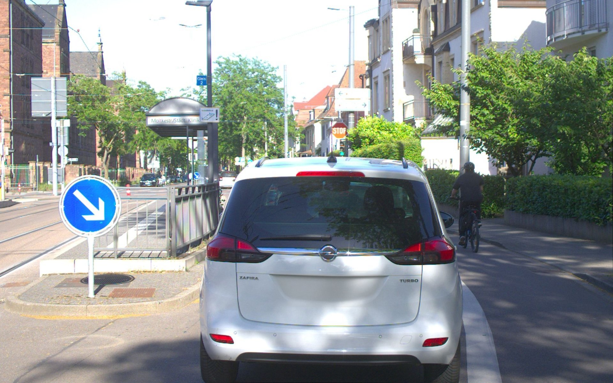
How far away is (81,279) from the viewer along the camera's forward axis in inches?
555

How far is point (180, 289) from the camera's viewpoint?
1281 cm

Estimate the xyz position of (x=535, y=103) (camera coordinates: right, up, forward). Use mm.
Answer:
(5703, 2062, 26941)

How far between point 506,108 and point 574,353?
2279 cm

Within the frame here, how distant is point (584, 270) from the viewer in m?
16.8

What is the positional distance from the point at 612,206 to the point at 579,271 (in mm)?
4764

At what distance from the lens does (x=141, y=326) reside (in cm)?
1151

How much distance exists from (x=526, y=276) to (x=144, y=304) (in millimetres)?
6794

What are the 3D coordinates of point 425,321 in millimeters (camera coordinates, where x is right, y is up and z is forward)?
(767, -843, 6945)

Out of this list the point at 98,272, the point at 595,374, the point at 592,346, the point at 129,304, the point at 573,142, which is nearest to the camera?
the point at 595,374

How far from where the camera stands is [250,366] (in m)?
6.95

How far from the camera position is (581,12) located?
117 ft

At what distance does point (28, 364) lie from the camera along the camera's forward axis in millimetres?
8647

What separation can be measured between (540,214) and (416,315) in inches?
766

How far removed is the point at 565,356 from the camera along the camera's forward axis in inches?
360

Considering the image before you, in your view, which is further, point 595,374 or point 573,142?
point 573,142

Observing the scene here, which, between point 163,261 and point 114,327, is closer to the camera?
point 114,327

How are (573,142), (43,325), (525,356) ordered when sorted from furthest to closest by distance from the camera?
(573,142) > (43,325) > (525,356)

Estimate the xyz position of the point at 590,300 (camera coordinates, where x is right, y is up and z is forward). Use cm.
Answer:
(345, -136, 1319)

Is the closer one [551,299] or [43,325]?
[43,325]

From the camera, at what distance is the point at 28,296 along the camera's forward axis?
1218 centimetres

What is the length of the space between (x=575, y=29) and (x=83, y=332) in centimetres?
2650

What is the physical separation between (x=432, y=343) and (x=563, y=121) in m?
20.8
